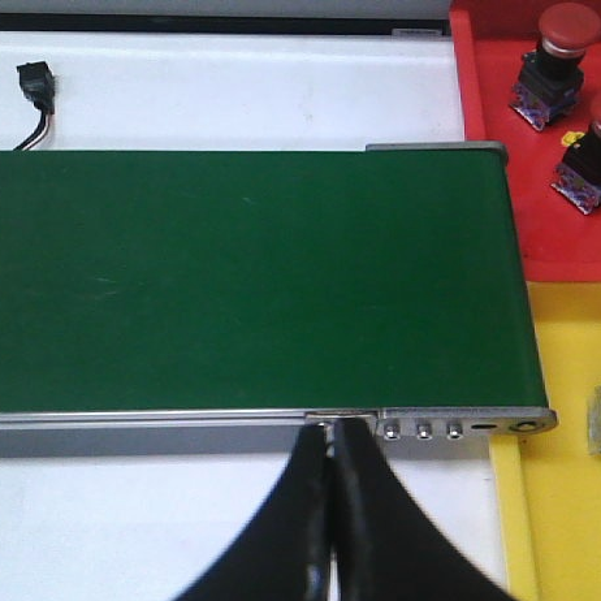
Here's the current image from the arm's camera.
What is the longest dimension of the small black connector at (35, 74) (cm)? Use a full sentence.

A ruler laid along the small black connector at (35, 74) would read about 3.6 cm.

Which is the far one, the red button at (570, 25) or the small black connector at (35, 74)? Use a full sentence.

Out of the red button at (570, 25) and the small black connector at (35, 74), the one further from the camera is the small black connector.

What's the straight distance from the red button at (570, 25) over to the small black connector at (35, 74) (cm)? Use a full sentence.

distance from the red button at (570, 25) to the small black connector at (35, 74) is roughly 35.8 cm

